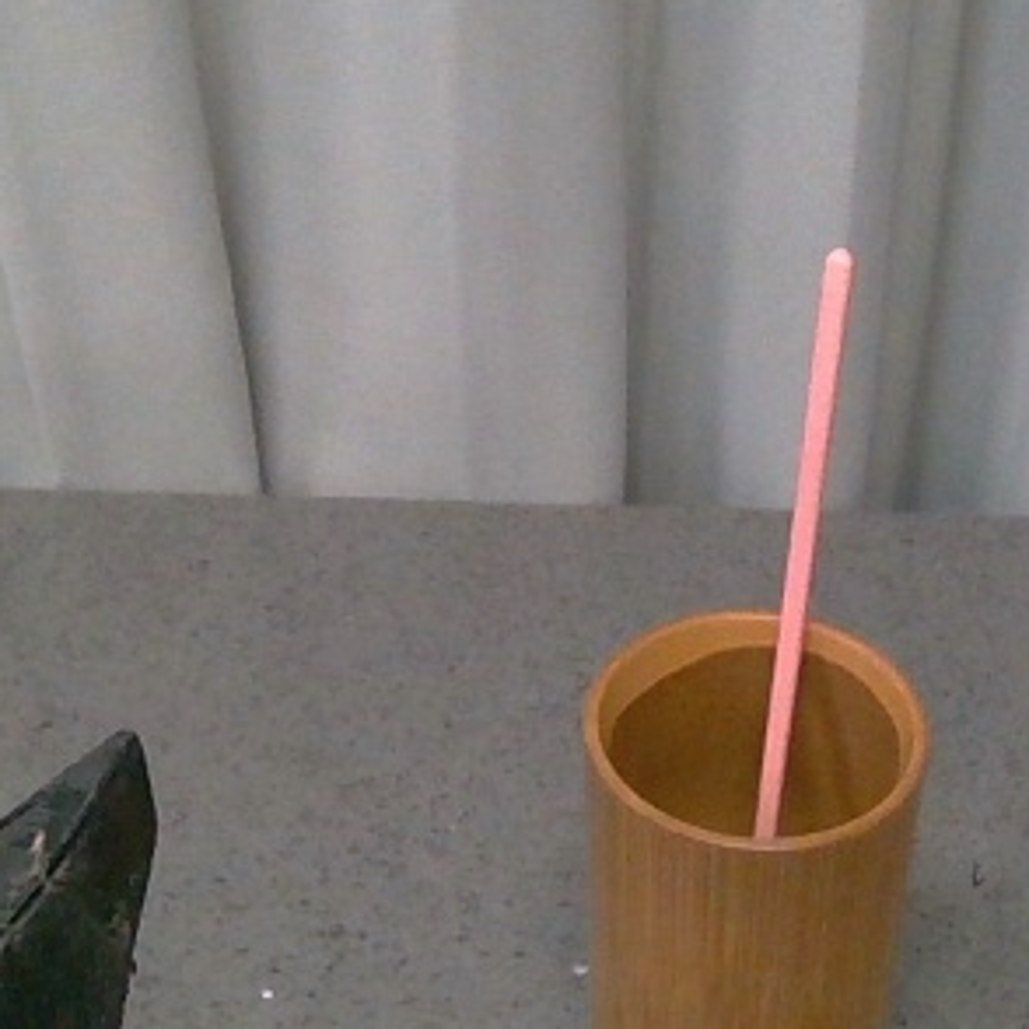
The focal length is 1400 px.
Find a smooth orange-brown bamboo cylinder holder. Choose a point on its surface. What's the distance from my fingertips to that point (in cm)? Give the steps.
Where the fingertips would meet: pixel (695, 771), depth ≈ 10.0 cm
Smooth orange-brown bamboo cylinder holder: pixel (743, 957), depth ≈ 31.4 cm
Ahead = object depth - fingertip depth = 31.4 - 10.0 = 21.4 cm
Right of the fingertips ≈ 2.8 cm
Down from the fingertips ≈ 9.0 cm
Straight-line distance = √(ahead² + right² + down²) = √(21.4² + 2.8² + 9.0²) = 23.4 cm
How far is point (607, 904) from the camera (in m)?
0.334
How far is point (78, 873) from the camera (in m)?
0.085
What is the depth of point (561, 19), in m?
0.535
